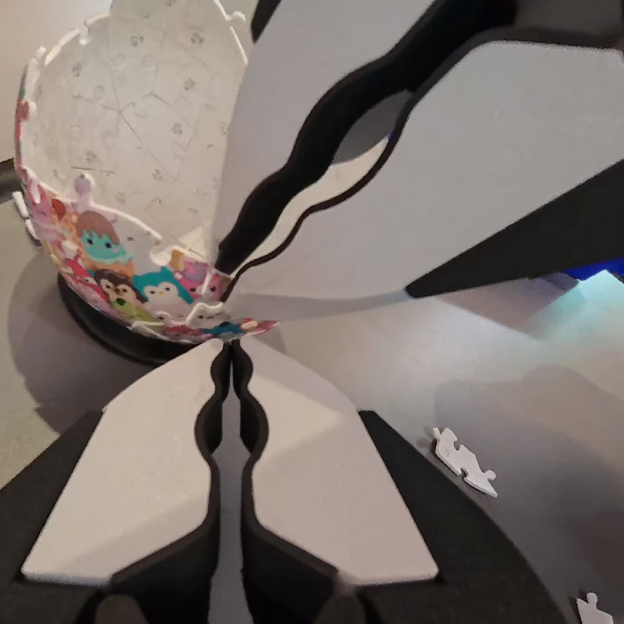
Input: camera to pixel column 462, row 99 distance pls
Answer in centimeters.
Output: 8.0 cm
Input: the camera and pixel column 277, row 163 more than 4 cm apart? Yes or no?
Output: Yes
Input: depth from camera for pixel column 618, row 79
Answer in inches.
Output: 2.8 in
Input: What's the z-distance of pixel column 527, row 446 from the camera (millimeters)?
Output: 304 mm
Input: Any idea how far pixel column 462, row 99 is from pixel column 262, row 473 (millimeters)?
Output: 70 mm
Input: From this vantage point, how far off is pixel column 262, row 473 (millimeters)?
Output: 76 mm
